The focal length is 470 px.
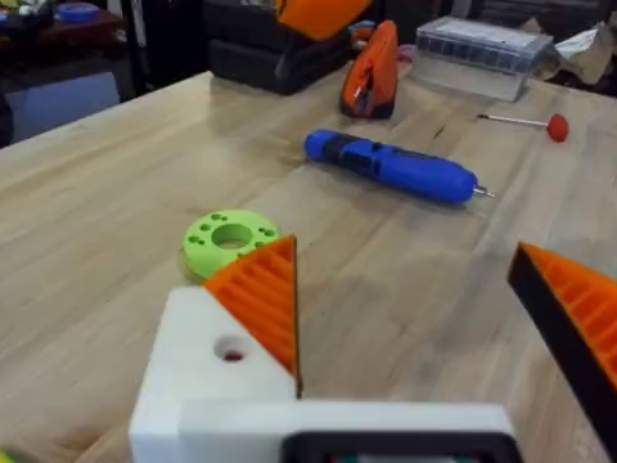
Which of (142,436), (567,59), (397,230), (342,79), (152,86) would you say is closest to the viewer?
(142,436)

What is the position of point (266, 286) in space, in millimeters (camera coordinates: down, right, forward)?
(19, -15, 163)

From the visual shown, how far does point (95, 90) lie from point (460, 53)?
45.79 inches

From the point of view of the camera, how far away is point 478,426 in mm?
100

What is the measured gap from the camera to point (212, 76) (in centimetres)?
80.8

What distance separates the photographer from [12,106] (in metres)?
1.337

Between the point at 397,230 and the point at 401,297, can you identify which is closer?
the point at 401,297

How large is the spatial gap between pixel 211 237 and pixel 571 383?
12.70 inches

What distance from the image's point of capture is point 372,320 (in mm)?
382

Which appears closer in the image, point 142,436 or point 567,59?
point 142,436

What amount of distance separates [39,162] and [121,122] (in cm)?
13.4

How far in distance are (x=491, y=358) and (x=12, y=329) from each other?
1.204ft

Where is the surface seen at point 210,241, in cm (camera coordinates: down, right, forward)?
(0.9, -8.9, 41.9)

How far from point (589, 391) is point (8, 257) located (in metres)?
0.448

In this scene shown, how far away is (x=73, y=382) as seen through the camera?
0.319 meters

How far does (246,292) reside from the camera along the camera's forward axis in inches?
6.25

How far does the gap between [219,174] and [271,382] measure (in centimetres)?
45.1

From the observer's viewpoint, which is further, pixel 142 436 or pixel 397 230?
pixel 397 230

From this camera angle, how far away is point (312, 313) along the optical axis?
1.266 ft

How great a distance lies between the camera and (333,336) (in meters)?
0.367

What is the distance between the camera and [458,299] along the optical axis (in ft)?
1.343

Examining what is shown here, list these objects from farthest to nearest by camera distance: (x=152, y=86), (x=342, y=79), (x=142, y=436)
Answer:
(x=152, y=86) → (x=342, y=79) → (x=142, y=436)

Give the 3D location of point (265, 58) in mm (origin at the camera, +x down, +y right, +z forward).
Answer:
(-270, -68, 732)
